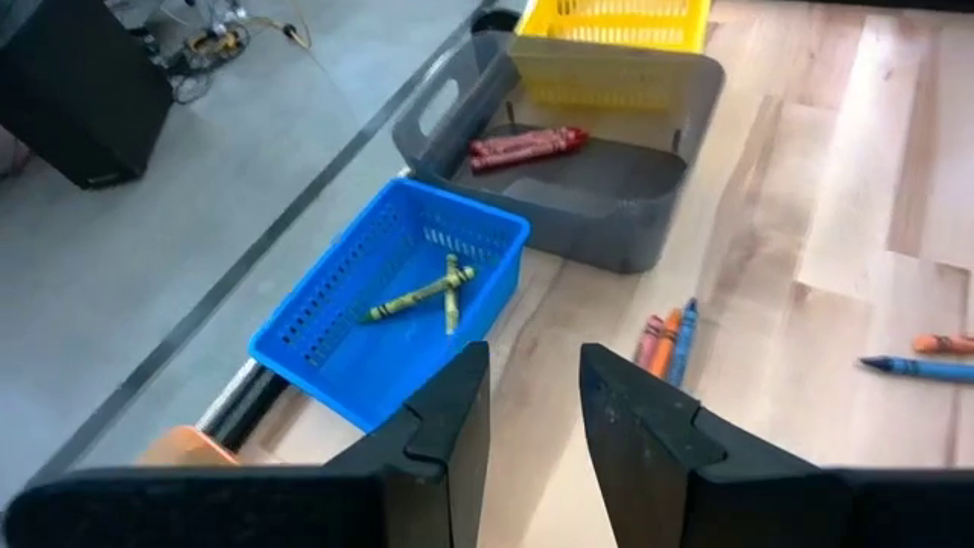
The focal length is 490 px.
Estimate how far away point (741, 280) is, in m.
0.316
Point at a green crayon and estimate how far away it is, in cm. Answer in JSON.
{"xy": [451, 280], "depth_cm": 33.7}
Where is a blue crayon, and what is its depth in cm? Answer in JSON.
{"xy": [688, 324], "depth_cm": 29.9}
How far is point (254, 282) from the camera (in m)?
1.519
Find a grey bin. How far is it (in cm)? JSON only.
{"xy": [597, 195], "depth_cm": 37.7}
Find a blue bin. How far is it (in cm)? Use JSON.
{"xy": [359, 364], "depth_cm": 33.1}
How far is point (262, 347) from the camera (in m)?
0.289
